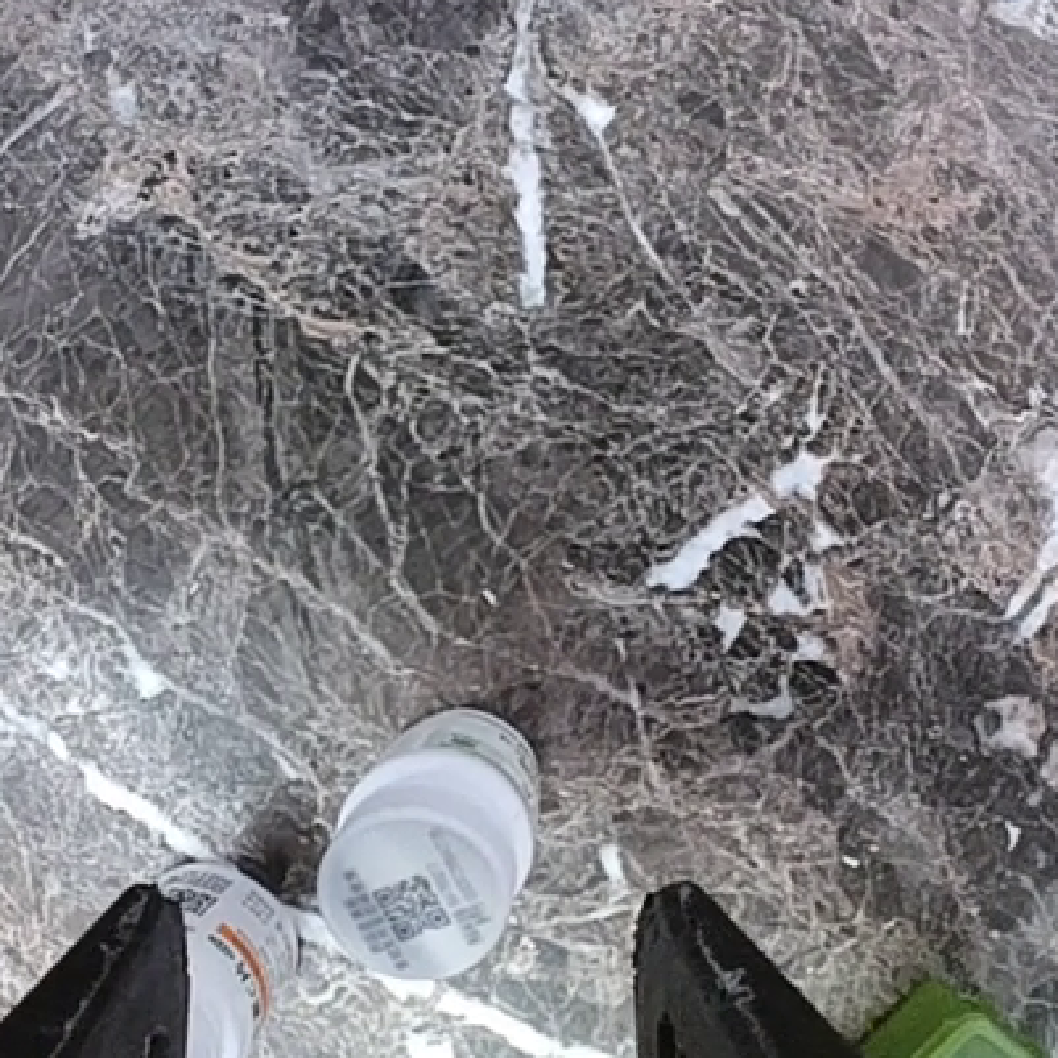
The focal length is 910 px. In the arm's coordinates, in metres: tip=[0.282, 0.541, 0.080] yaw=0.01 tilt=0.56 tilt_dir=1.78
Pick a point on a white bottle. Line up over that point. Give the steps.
White bottle: at (428, 856)
Going straight down, the gripper lands at: (424, 894)
Error right in the image ≈ 0.000 m
Error up in the image ≈ 0.005 m
Image right, in the arm's axes = (cos(yaw), sin(yaw)) = (cos(0.01), sin(0.01)) = (1.000, 0.010)
Image up, in the arm's axes = (-sin(yaw), cos(yaw)) = (-0.010, 1.000)
Move = error right × image right + error up × image up = 0.000 × (1.000, 0.010) + 0.005 × (-0.010, 1.000) = (0.000, 0.005) m
Goal = tip + move = (0.282, 0.541) + (0.000, 0.005) = (0.282, 0.546) m
Distance to move = √(0.000² + 0.005²) = 0.005 m
Already lined up (within 0.02 m)? 0.005 < 0.02, so yes
